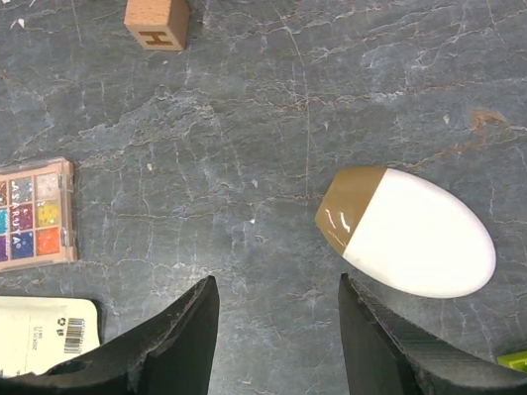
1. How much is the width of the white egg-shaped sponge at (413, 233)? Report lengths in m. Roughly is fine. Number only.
0.06
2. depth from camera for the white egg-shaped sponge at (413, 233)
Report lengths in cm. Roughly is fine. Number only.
23
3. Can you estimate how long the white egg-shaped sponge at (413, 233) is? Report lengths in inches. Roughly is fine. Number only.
4
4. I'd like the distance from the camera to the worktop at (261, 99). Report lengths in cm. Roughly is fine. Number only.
28
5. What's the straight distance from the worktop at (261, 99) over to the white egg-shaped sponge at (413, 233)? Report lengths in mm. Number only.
131
